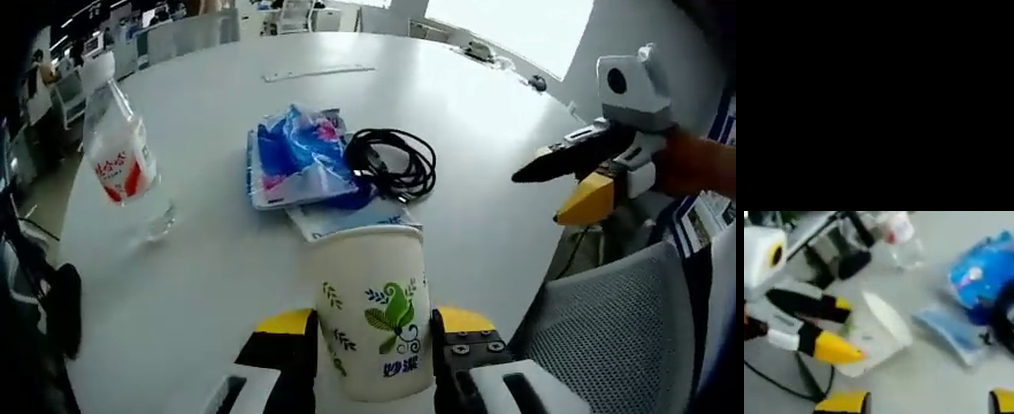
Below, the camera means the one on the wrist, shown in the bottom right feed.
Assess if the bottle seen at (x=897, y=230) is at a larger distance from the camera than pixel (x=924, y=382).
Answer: Yep
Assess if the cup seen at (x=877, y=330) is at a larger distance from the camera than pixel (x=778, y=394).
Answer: Nope
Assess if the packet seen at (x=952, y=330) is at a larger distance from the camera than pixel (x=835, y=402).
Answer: Yep
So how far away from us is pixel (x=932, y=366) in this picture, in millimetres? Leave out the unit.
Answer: 244
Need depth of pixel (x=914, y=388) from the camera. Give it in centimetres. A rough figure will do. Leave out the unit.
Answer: 24
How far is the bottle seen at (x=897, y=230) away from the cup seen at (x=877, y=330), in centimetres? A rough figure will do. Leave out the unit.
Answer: 21
